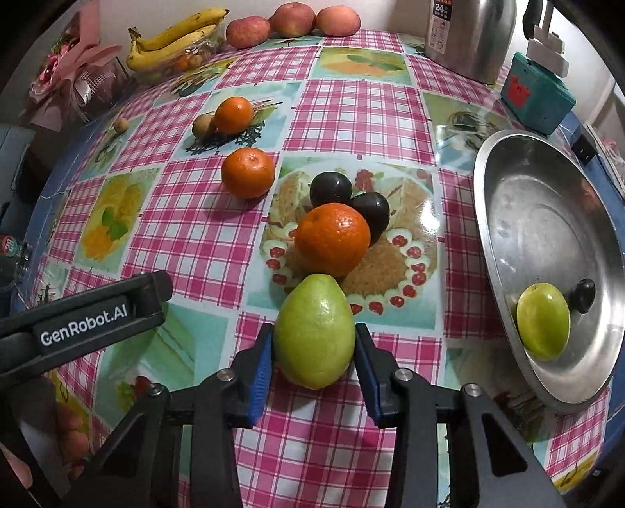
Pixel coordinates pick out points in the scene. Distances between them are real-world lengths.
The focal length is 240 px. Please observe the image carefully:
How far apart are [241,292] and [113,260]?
5.60 inches

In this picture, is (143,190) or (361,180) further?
(143,190)

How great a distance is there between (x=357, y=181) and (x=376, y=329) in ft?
0.326

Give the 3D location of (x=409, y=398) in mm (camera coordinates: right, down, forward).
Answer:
(31, 41, 63)

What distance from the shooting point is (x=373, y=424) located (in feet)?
0.352

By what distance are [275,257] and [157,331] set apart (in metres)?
0.101

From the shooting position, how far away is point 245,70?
230 mm

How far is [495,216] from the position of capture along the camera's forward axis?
5.33 inches

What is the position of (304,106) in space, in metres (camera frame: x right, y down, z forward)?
(-0.006, -0.152, 0.188)

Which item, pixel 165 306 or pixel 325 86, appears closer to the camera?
pixel 165 306

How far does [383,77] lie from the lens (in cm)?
19.6

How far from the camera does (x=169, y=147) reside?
0.653 ft

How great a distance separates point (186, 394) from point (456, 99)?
330 millimetres

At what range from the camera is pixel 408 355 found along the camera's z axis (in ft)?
0.396

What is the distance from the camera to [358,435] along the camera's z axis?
10.5cm

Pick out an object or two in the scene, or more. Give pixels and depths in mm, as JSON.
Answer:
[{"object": "orange", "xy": [332, 238], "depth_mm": 111}, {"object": "steel pan", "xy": [508, 188], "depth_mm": 141}, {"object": "checked tablecloth", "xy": [352, 113], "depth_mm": 179}]

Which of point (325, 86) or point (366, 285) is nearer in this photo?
point (366, 285)

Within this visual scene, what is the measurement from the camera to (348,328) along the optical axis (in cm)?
10.2
